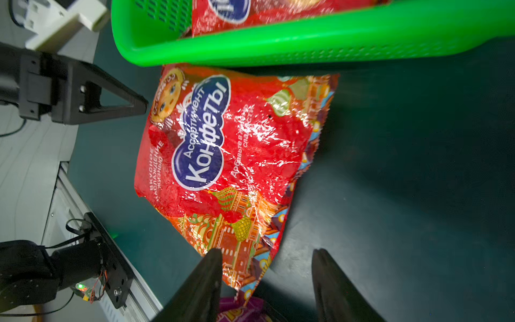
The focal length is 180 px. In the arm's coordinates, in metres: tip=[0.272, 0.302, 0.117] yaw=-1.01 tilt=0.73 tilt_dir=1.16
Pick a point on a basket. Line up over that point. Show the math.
Basket: at (410, 28)
Going straight down, the gripper lands at: (309, 224)
Error right in the image ≈ 0.072 m
Error up in the image ≈ 0.112 m
Image right, in the arm's axes = (cos(yaw), sin(yaw)) = (cos(-1.01), sin(-1.01)) = (0.532, -0.847)
Image up, in the arm's axes = (-sin(yaw), cos(yaw)) = (0.847, 0.532)
Move = error right × image right + error up × image up = 0.072 × (0.532, -0.847) + 0.112 × (0.847, 0.532) = (0.133, -0.001) m
New position = tip + move = (0.272, 0.302) + (0.133, -0.001) = (0.405, 0.301) m
Distance to move = √(0.133² + (-0.001)²) = 0.133 m
Already lined up (within 0.02 m)? 0.133 ≥ 0.02, so no
